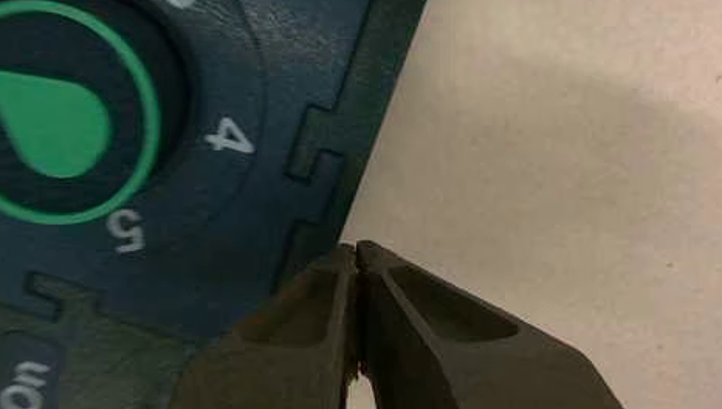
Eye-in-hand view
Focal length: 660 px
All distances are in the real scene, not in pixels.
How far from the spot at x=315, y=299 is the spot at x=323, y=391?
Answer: Roughly 1.2in in a straight line.
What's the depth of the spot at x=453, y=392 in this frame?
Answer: 3.1in.
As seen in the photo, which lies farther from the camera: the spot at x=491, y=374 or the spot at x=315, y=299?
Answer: I'd go with the spot at x=315, y=299.
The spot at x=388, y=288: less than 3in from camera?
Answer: No
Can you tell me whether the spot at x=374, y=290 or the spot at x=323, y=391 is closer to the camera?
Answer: Closer: the spot at x=323, y=391
